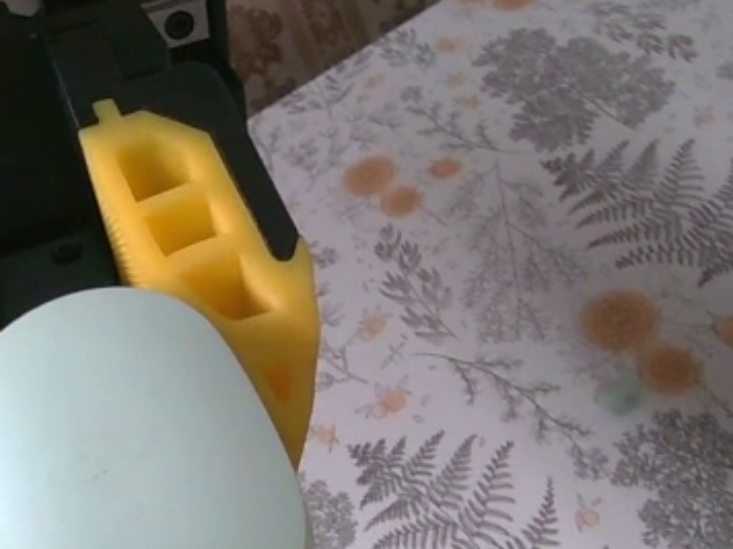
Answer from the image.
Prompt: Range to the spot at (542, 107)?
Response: 58.3 centimeters

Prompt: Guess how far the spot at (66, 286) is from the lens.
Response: 15.6 centimeters

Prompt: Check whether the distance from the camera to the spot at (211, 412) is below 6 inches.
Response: yes

